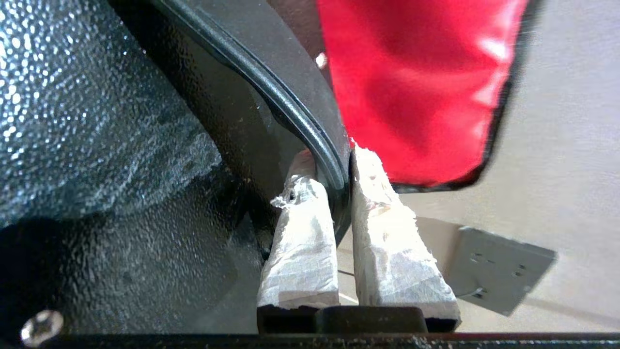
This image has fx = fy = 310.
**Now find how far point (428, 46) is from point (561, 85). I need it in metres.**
0.090 m

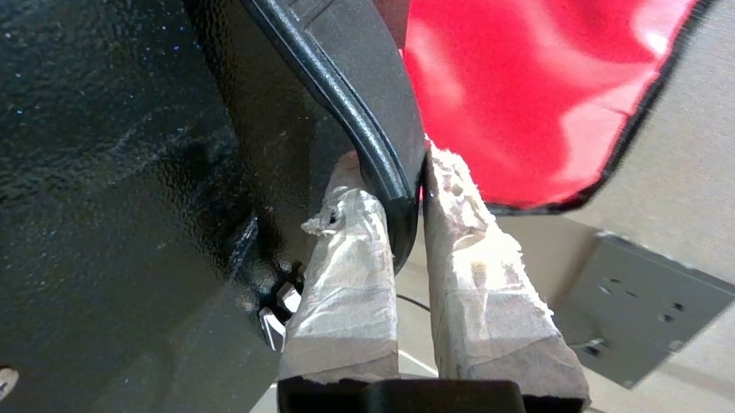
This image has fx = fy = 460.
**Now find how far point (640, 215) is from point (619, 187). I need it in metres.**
0.025 m

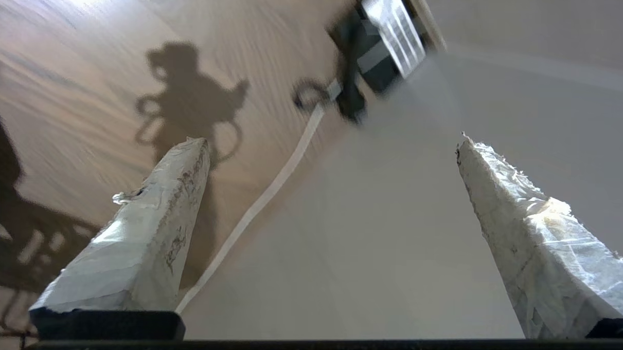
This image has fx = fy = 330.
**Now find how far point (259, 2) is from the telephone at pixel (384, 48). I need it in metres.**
0.263 m

